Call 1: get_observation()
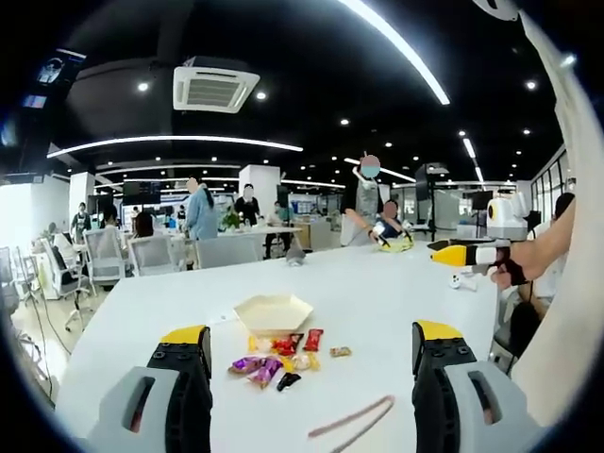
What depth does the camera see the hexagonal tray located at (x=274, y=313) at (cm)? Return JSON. {"estimate_cm": 53.3}
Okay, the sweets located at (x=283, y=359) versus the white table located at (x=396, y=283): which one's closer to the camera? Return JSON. {"estimate": "sweets"}
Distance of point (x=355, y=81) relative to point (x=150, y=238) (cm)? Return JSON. {"estimate_cm": 300.1}
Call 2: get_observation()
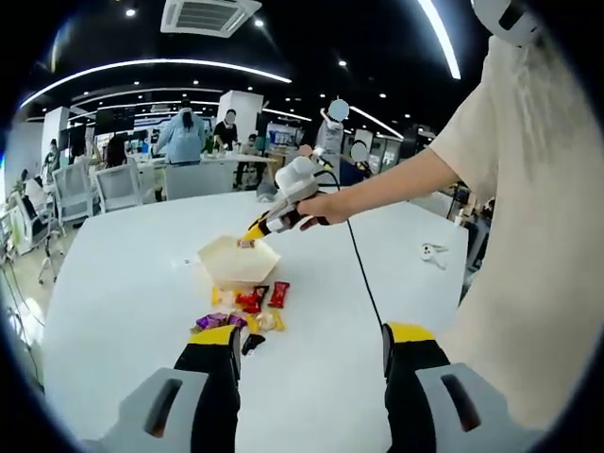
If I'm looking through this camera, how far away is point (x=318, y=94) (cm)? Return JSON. {"estimate_cm": 462.9}
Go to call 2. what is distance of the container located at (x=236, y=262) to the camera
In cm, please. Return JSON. {"estimate_cm": 49.5}
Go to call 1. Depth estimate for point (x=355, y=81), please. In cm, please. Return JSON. {"estimate_cm": 208.1}
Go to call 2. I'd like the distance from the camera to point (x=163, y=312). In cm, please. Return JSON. {"estimate_cm": 30.1}
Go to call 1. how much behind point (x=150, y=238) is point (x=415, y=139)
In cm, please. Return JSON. {"estimate_cm": 249.2}
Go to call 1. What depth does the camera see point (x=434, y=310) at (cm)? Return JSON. {"estimate_cm": 48.9}
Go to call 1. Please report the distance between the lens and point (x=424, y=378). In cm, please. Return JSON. {"estimate_cm": 5.7}
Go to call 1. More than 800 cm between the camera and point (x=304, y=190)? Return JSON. {"estimate": false}
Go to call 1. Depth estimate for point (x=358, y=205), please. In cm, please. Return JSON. {"estimate_cm": 160.2}
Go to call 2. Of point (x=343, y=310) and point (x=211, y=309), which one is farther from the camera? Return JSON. {"estimate": "point (x=343, y=310)"}
